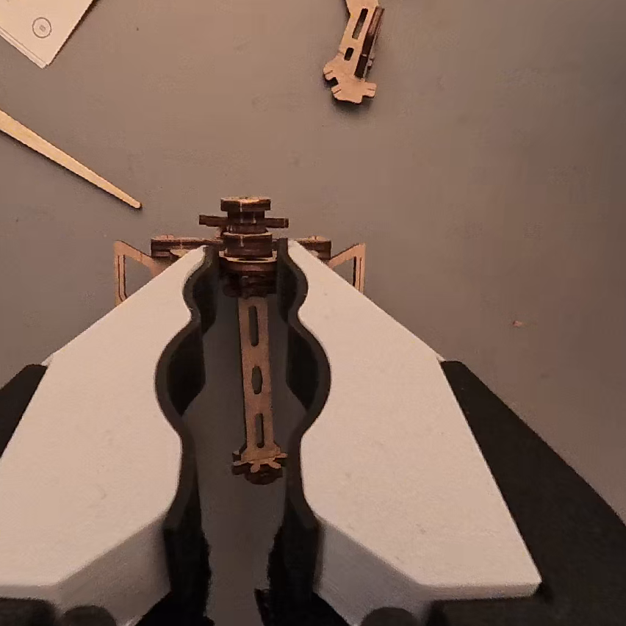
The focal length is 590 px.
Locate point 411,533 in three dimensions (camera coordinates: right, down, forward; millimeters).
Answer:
(11, 26, 71)

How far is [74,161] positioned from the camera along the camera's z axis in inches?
7.57

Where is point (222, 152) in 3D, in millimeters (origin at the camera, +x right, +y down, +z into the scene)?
(-33, -56, 201)

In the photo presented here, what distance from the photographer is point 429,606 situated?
0.213 ft

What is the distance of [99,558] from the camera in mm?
65

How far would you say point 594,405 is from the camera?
22.9 centimetres

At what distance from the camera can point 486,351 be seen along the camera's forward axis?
0.728 feet

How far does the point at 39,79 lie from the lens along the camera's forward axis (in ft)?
0.63

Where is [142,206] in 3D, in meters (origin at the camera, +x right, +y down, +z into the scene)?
(-0.060, -0.038, 0.200)

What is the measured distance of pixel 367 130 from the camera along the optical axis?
0.21 metres

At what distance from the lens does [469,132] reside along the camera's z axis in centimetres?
21.1

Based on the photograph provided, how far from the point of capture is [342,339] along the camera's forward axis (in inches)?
4.00
